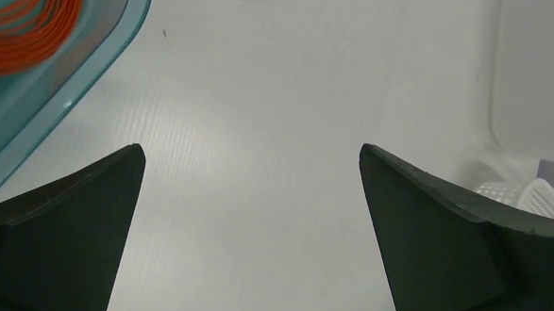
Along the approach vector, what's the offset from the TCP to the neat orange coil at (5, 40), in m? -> 0.127 m
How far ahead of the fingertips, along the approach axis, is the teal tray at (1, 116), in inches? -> 3.5 in
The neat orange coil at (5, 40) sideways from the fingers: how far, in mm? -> left: 181 mm
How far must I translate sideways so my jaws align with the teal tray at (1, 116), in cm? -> left: 18.9 cm
